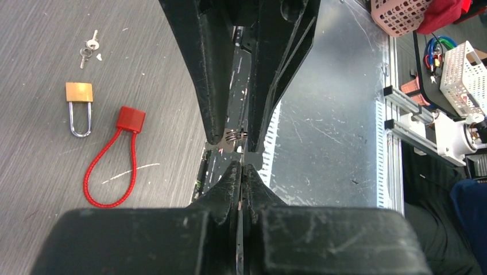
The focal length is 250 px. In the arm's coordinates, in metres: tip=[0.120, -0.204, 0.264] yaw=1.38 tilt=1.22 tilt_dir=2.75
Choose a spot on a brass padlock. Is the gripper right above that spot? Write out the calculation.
Brass padlock: at (78, 94)
Spot straight below the gripper: (156, 194)
Offset right in the picture ≈ -0.116 m
Offset up in the picture ≈ 0.122 m
Picture right, in the arm's axes = (cos(yaw), sin(yaw)) = (cos(1.38), sin(1.38)) = (0.190, 0.982)
Picture up, in the arm's axes = (-sin(yaw), cos(yaw)) = (-0.982, 0.190)
Move = offset right · picture right + offset up · picture up = -0.116 · (0.190, 0.982) + 0.122 · (-0.982, 0.190) = (-0.142, -0.091) m
Target = tip + move = (0.120, -0.204) + (-0.142, -0.091) = (-0.022, -0.295) m
Distance to move = √((-0.142)² + (-0.091)²) = 0.169 m
Lined up (within 0.02 m)? 0.169 ≥ 0.02, so no
